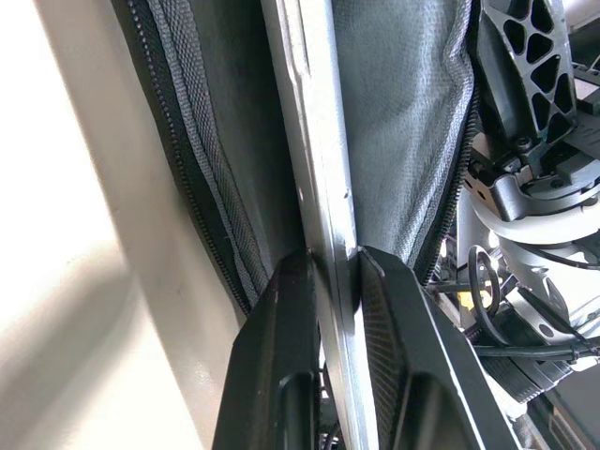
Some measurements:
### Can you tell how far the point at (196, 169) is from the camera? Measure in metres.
Roughly 0.092 metres.

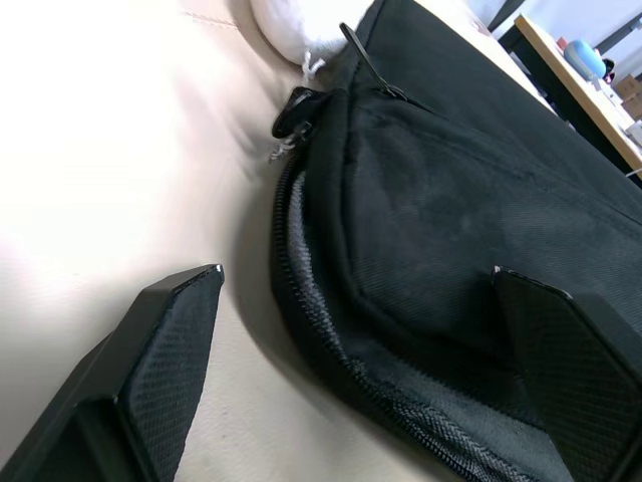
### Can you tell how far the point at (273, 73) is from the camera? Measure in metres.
Roughly 0.174 metres.

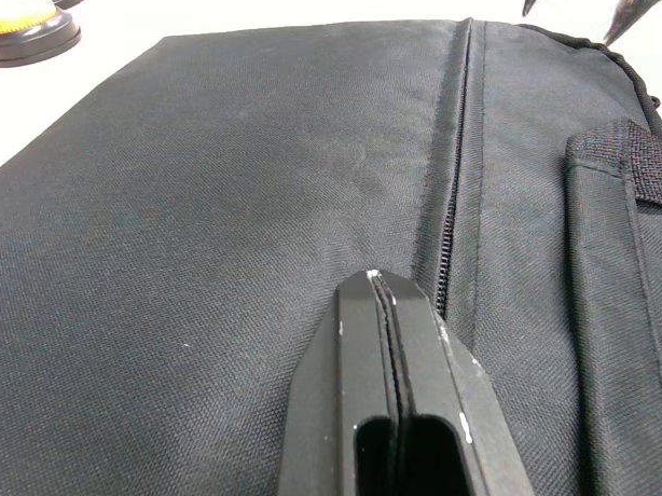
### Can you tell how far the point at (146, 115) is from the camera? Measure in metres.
Roughly 0.174 metres.

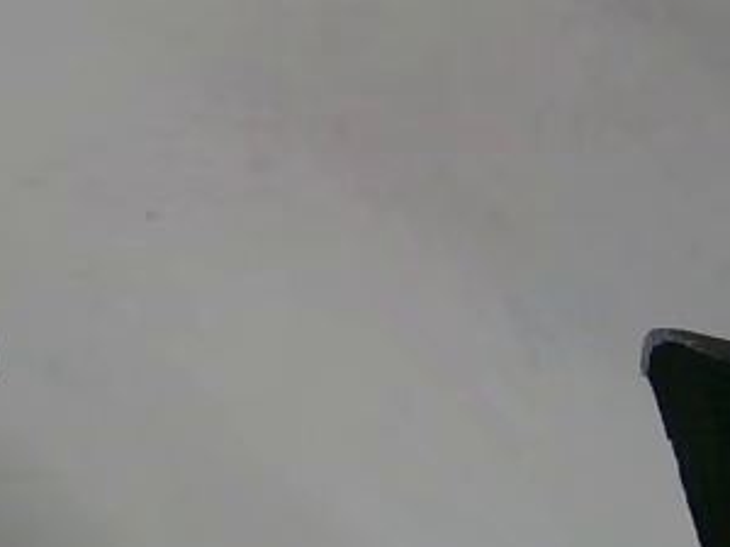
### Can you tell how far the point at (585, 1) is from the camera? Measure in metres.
Roughly 0.290 metres.

